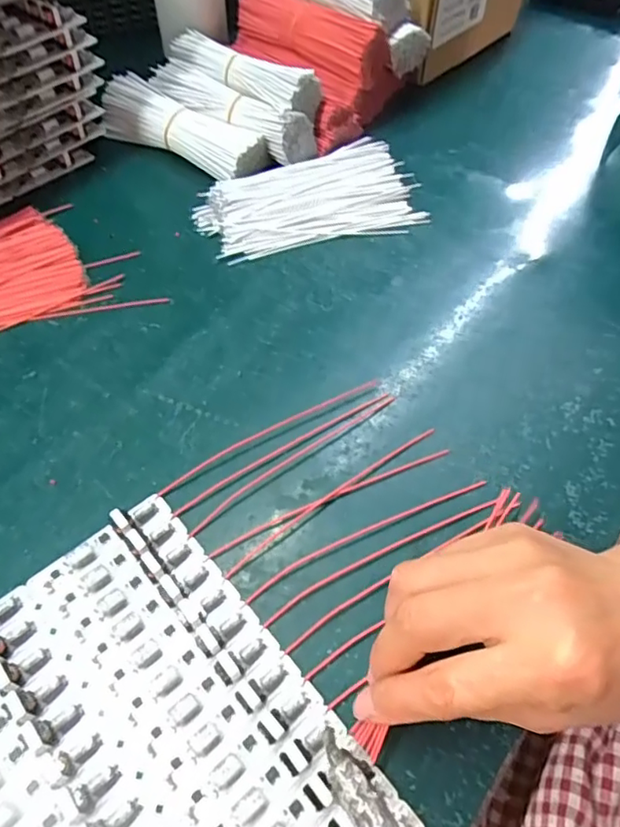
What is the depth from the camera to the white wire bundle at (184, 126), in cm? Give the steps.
Opposite edges: (102, 94), (258, 172)
Real size across the view ≈ 14.2 cm
Size in the image = √((258 − 102)² + (172 − 94)²) = 174 px
Focal length ≈ 580 px
Distance from the camera = focal length × real size / size in the image = 580 × 14.2 / 174 = 47.3 cm
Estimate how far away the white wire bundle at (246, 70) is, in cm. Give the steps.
Opposite edges: (170, 43), (321, 100)
Real size across the view ≈ 13.2 cm
Size in the image = √((321 − 170)² + (100 − 43)²) = 161 px
Distance from the camera = focal length × real size / size in the image = 580 × 13.2 / 161 = 47.6 cm
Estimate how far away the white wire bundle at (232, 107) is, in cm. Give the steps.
Opposite edges: (159, 65), (315, 157)
Real size across the view ≈ 14.8 cm
Size in the image = √((315 − 159)² + (157 − 65)²) = 181 px
Distance from the camera = focal length × real size / size in the image = 580 × 14.8 / 181 = 47.4 cm
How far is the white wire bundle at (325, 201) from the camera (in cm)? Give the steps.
Opposite edges: (207, 236), (410, 175)
Real size across the view ≈ 16.1 cm
Size in the image = √((410 − 207)² + (236 − 175)²) = 212 px
Distance from the camera = focal length × real size / size in the image = 580 × 16.1 / 212 = 44.0 cm
